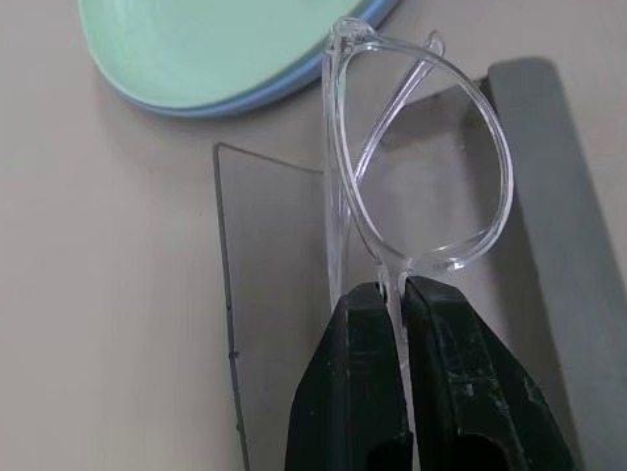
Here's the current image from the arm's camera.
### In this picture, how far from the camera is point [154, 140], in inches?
around 9.4 in

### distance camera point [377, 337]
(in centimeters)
around 7.6 cm

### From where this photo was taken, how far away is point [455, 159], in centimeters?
around 14.8 cm

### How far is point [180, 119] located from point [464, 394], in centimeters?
around 20.1 cm

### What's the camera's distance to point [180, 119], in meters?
around 0.235 m

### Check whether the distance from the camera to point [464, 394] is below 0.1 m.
yes

